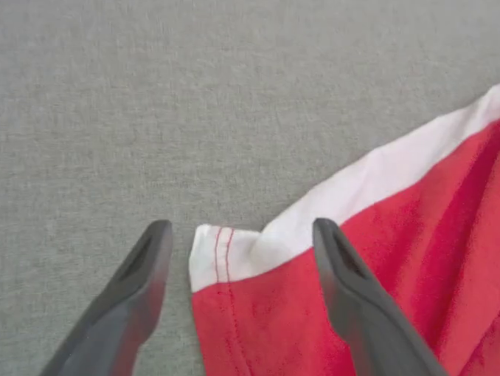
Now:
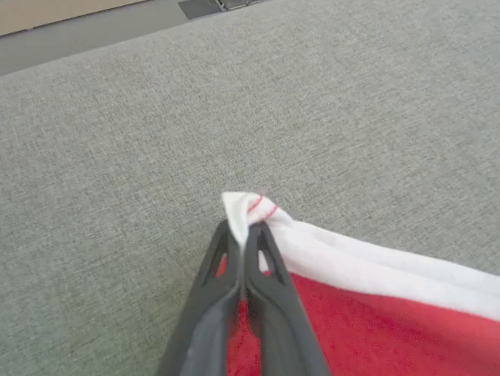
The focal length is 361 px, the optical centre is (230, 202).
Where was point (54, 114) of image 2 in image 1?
out of view
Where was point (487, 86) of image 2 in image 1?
out of view
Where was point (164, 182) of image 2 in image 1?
out of view
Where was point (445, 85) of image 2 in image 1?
out of view
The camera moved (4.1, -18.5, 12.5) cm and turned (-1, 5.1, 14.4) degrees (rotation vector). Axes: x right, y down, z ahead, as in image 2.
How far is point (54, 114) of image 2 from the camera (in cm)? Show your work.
Same point in image 1: out of view, so can't triangulate
Depth: about 15.4 cm
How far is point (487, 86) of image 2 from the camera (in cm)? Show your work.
Same point in image 1: out of view, so can't triangulate
Depth: about 18.8 cm
